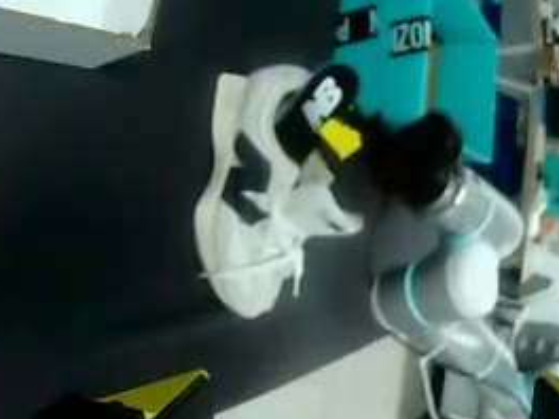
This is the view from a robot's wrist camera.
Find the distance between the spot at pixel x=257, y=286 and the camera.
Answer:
about 50.9 centimetres
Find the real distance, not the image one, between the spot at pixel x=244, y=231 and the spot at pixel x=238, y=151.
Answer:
about 8.6 centimetres
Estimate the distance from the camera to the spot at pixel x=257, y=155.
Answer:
about 46.1 centimetres
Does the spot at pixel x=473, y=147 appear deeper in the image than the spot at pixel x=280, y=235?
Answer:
yep
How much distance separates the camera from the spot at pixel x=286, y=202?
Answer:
about 46.0 centimetres
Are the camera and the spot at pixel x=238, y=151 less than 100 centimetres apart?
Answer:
yep
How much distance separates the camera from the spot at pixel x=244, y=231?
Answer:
about 48.3 centimetres
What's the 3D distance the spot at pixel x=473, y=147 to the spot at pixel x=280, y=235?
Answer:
about 59.1 centimetres
